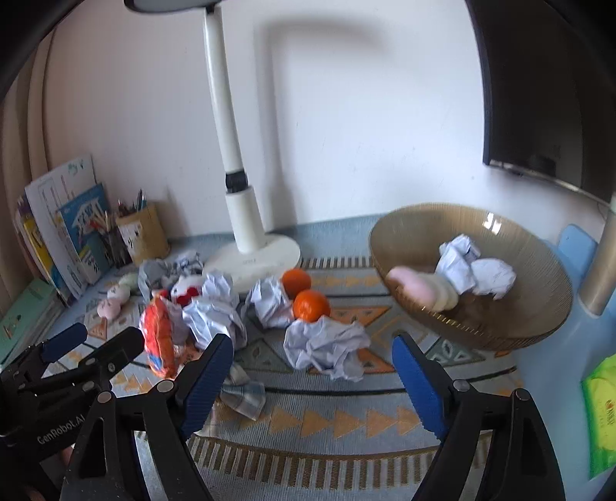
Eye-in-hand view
Question: For the spot at pixel (173, 301) and the spot at pixel (312, 193), whose distance to the camera is larger?
Answer: the spot at pixel (312, 193)

Question: How much more remote from the camera is the spot at pixel (487, 234) than the spot at pixel (308, 415)?
Answer: 116 mm

Question: Depth of the spot at pixel (494, 289) from the viewer?
Answer: 225 mm

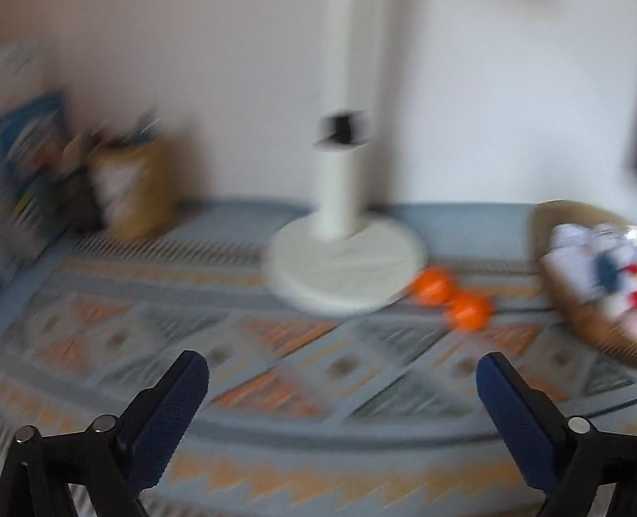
Question: For the spot at pixel (552, 205) and the spot at pixel (430, 11), whose distance to the camera is larger?
Answer: the spot at pixel (552, 205)

Question: Depth of the spot at pixel (416, 32) from the viewer?
Answer: 291 mm

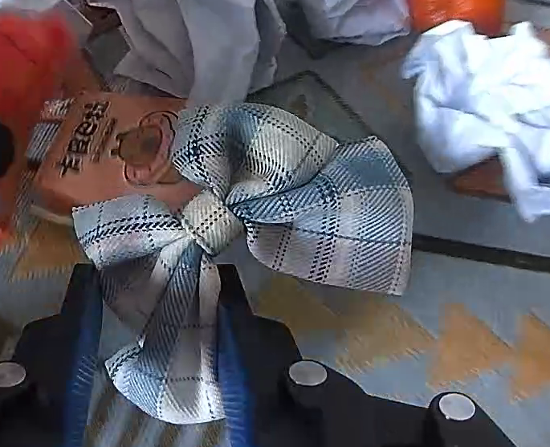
Question: For the spot at pixel (536, 398) and the spot at pixel (117, 110), whose distance to the camera is larger?
Answer: the spot at pixel (117, 110)

Question: Depth of the spot at pixel (350, 139) from the viewer?
Answer: 169 mm

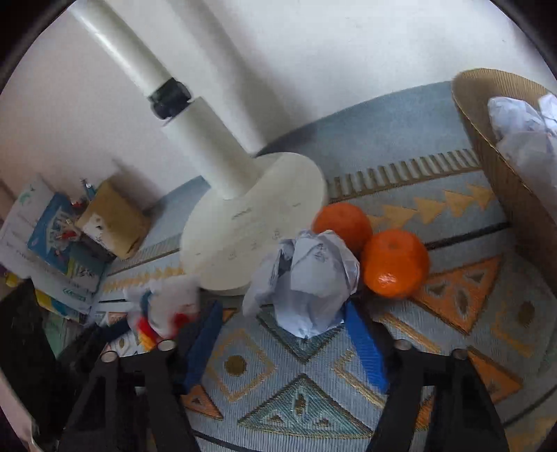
Question: For the spot at pixel (131, 266) and the spot at pixel (225, 301), whose distance to the camera is larger?
Answer: the spot at pixel (131, 266)

Question: Depth of the spot at pixel (319, 129) from the viewer?
Answer: 216 mm

